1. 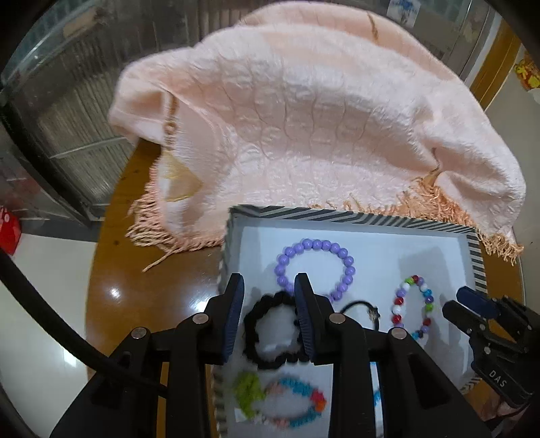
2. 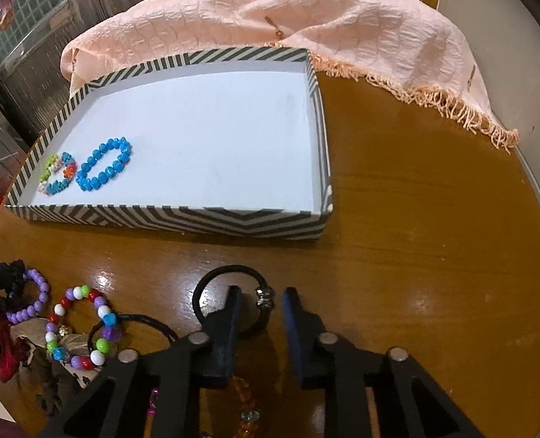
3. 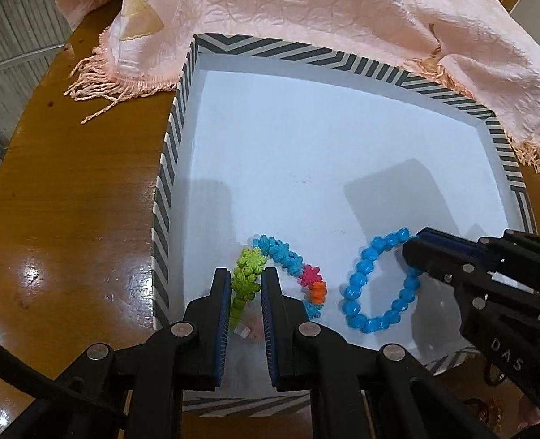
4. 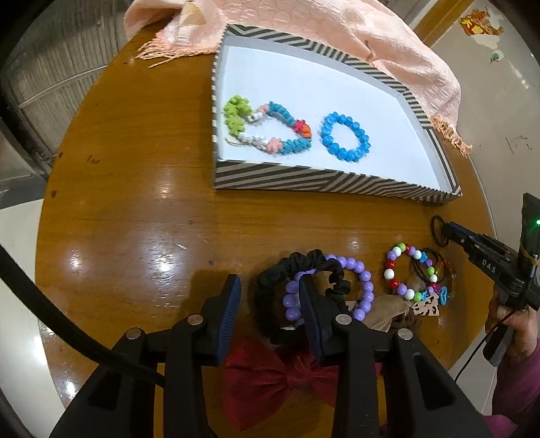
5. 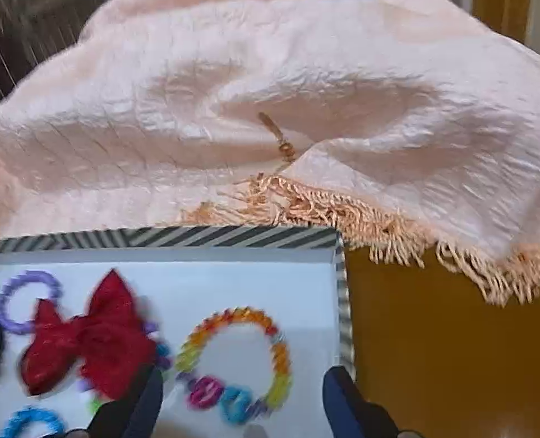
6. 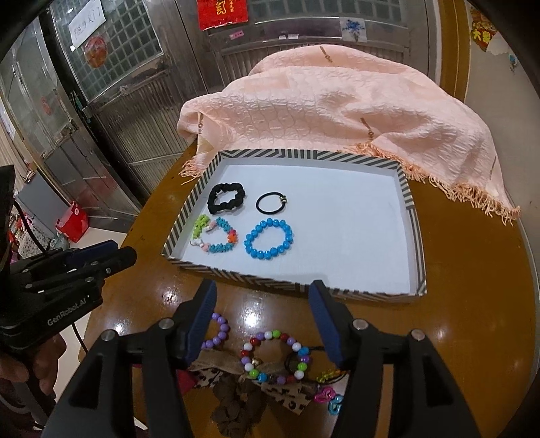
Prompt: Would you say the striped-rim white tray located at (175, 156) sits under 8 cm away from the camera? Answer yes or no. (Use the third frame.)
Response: no

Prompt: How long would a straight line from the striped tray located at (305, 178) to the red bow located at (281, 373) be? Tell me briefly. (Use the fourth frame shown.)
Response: About 12.4 cm.

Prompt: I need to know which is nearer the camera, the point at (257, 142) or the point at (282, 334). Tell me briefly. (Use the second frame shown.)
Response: The point at (282, 334) is in front.

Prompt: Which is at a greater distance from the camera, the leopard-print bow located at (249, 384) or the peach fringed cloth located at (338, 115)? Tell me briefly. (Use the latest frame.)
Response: My answer is the peach fringed cloth.

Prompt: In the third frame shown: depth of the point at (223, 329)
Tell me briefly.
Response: Roughly 8.1 cm from the viewpoint.

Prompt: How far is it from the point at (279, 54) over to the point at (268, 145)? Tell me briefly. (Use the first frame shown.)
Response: About 10.1 cm apart.

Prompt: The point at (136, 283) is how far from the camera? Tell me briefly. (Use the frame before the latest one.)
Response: Close to 23.2 cm.

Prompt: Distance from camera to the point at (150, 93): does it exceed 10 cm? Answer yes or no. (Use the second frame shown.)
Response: yes

